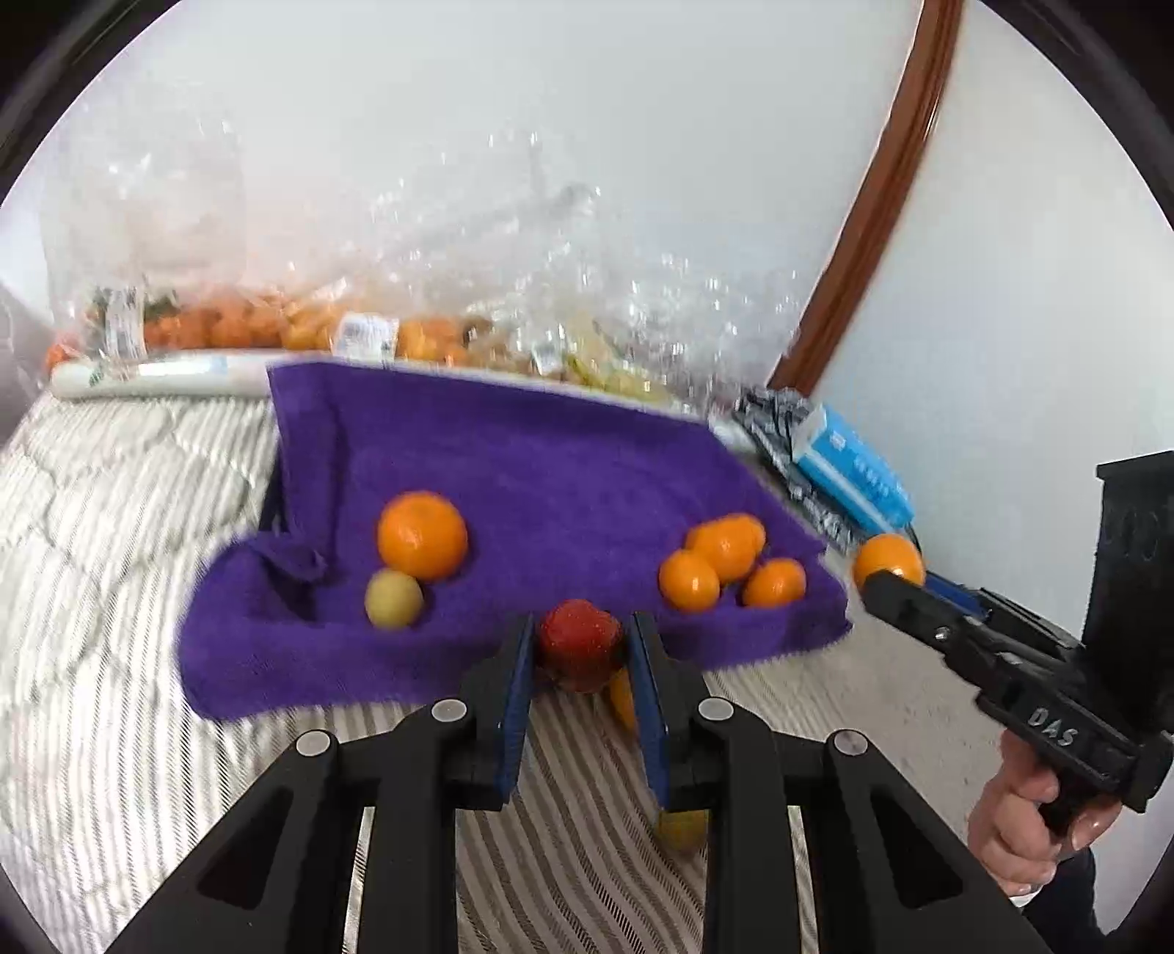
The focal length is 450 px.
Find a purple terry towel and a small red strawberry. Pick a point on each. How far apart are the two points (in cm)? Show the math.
Purple terry towel: at (577, 494), depth ≈ 29.7 cm
Small red strawberry: at (580, 641), depth ≈ 11.2 cm
Offset in the image plane ≈ 4.3 cm
Depth offset = 29.7 - 11.2 = 18.5 cm
Total distance = sqrt(offset in the image plane^2 + depth offset^2) = sqrt(4.3^2 + 18.5^2) = 19.0 cm
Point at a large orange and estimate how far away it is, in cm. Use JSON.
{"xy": [422, 534], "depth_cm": 18.6}
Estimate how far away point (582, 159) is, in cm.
36.2
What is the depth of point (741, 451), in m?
0.467
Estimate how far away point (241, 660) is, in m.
0.114
